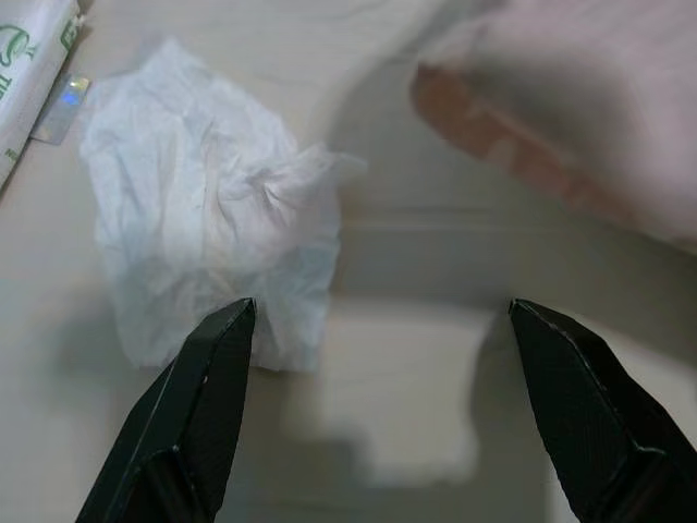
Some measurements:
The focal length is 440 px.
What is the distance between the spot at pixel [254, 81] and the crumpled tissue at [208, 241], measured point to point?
Around 2.1 in
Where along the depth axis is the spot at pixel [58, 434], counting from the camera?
Around 4.2 in
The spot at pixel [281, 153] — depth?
Around 4.8 in
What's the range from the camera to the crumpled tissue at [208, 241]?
Around 4.4 in
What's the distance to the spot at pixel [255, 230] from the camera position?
Around 4.4 in
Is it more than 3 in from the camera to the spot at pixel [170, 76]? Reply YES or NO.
YES
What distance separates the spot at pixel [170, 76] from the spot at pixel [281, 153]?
Around 1.8 in
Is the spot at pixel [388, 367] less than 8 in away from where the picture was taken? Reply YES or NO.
YES
